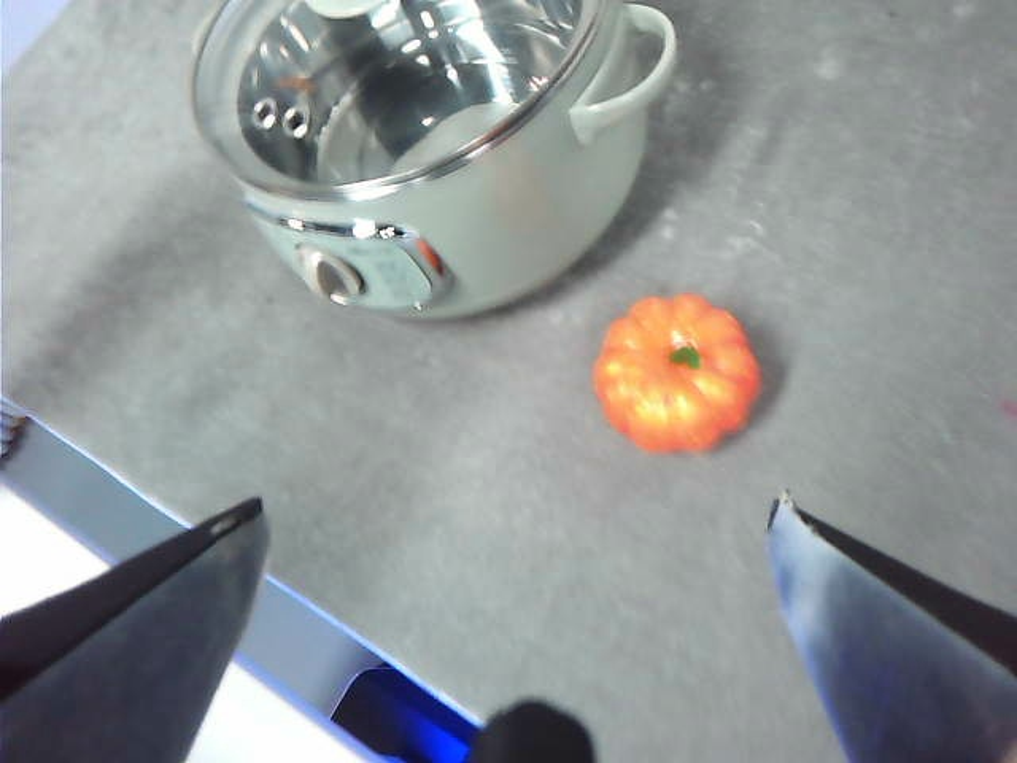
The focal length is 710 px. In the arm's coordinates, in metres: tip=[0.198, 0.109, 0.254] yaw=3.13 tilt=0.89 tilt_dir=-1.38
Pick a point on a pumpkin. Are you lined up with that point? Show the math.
Pumpkin: at (679, 374)
Where the gripper would land if lowered vertically: (637, 670)
Offset right in the image ≈ 0.035 m
Offset up in the image ≈ 0.127 m
Image right, in the arm's axes = (cos(yaw), sin(yaw)) = (cos(3.13), sin(3.13)) = (-1.000, 0.012)
Image up, in the arm's axes = (-sin(yaw), cos(yaw)) = (-0.012, -1.000)
Move = offset right × image right + offset up × image up = 0.035 × (-1.000, 0.012) + 0.127 × (-0.012, -1.000) = (-0.037, -0.127) m
Target = tip + move = (0.198, 0.109) + (-0.037, -0.127) = (0.161, -0.018) m
Distance to move = √((-0.037)² + (-0.127)²) = 0.132 m
Lined up (within 0.02 m)? 0.132 ≥ 0.02, so no
